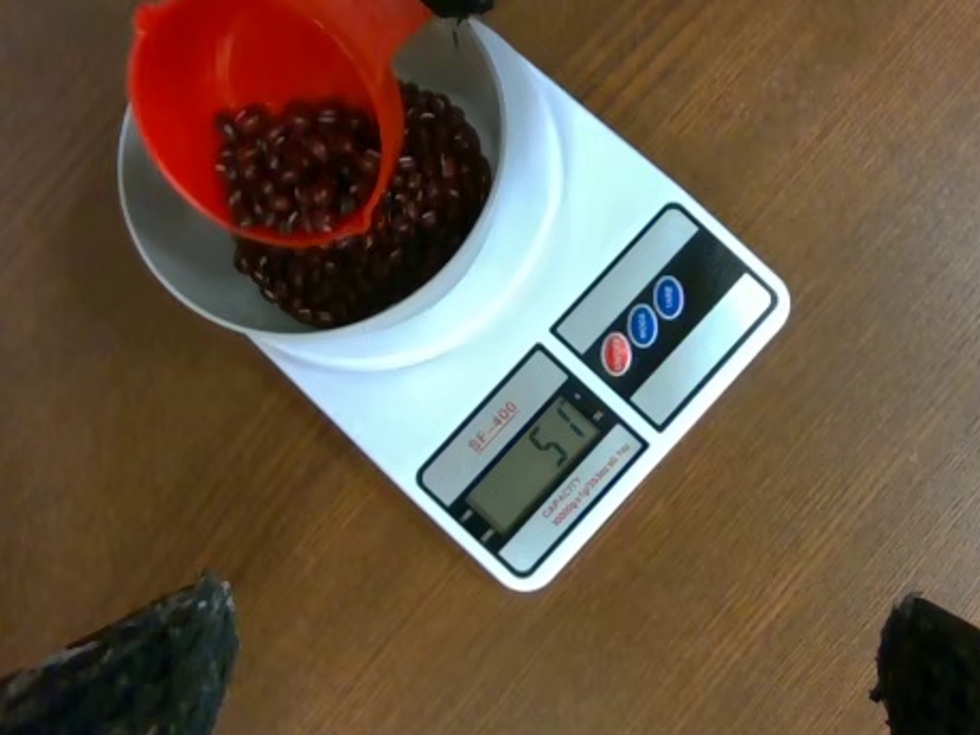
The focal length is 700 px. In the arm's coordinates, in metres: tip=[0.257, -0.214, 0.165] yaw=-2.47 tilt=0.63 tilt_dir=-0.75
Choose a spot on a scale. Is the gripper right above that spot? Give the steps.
Scale: pixel (517, 392)
Going straight down, the gripper lands at: (613, 550)
Error right in the image ~ -0.034 m
Error up in the image ~ 0.058 m
Image right, in the arm's axes = (cos(yaw), sin(yaw)) = (cos(-2.47), sin(-2.47)) = (-0.783, -0.622)
Image up, in the arm's axes = (-sin(yaw), cos(yaw)) = (0.622, -0.783)
Move = error right * image right + error up * image up = -0.034 * (-0.783, -0.622) + 0.058 * (0.622, -0.783) = (0.063, -0.024) m
New position = tip + move = (0.257, -0.214) + (0.063, -0.024) = (0.320, -0.238) m
Distance to move = sqrt(0.063**2 + (-0.024)**2) = 0.067 m
Lined up (within 0.02 m)? 0.067 >= 0.02, so no
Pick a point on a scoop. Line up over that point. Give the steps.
Scoop: pixel (229, 54)
Going straight down, the gripper lands at: (613, 550)
Error right in the image ~ -0.082 m
Error up in the image ~ 0.116 m
Image right, in the arm's axes = (cos(yaw), sin(yaw)) = (cos(-2.47), sin(-2.47)) = (-0.783, -0.622)
Image up, in the arm's axes = (-sin(yaw), cos(yaw)) = (0.622, -0.783)
Move = error right * image right + error up * image up = -0.082 * (-0.783, -0.622) + 0.116 * (0.622, -0.783) = (0.136, -0.040) m
New position = tip + move = (0.257, -0.214) + (0.136, -0.040) = (0.393, -0.254) m
Distance to move = sqrt(0.136**2 + (-0.040)**2) = 0.142 m
Already lined up (within 0.02 m)? 0.142 >= 0.02, so no
